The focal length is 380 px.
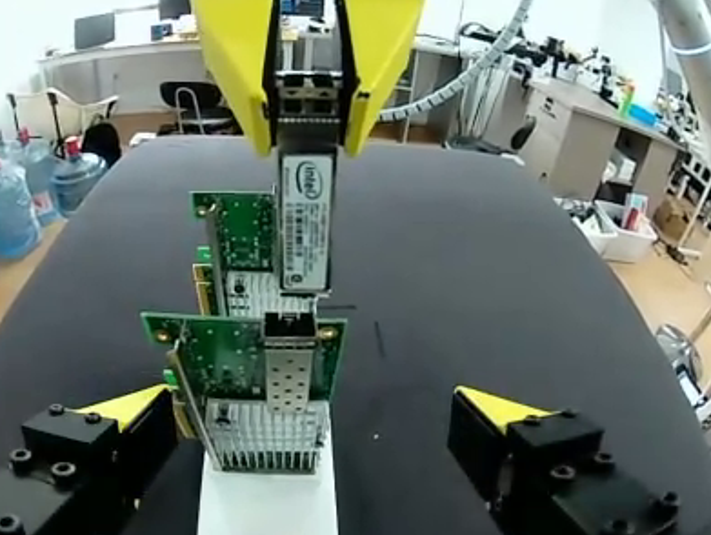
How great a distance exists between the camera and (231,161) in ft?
1.673

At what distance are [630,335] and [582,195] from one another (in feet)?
6.070

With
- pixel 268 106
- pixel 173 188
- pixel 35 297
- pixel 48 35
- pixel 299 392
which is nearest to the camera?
pixel 268 106

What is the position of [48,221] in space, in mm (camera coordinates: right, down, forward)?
(-1503, -217, 1430)

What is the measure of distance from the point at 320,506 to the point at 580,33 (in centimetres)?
344.6

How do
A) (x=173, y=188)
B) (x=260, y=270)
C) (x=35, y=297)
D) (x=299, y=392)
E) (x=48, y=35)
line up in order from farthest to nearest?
1. (x=48, y=35)
2. (x=173, y=188)
3. (x=35, y=297)
4. (x=260, y=270)
5. (x=299, y=392)

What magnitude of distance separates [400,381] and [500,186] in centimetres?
40.2

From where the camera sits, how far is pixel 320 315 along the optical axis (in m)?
0.319

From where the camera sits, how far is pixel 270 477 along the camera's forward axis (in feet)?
0.661

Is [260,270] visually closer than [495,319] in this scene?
Yes

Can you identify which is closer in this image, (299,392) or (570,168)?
(299,392)

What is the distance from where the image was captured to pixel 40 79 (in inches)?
67.28

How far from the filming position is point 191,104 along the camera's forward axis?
1516mm

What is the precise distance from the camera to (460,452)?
0.098m

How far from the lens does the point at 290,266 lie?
0.109 metres

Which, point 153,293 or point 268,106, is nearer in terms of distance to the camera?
point 268,106

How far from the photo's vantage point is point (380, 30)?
10.8cm

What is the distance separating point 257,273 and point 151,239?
0.236 m

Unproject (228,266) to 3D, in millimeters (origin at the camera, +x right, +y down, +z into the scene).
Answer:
(-65, 0, 189)

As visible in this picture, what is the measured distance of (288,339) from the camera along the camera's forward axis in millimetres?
114

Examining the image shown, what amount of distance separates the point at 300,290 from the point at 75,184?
155.1cm

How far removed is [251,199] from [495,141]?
242.2 centimetres

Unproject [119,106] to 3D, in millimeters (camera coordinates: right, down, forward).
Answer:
(-1957, -1357, 2559)
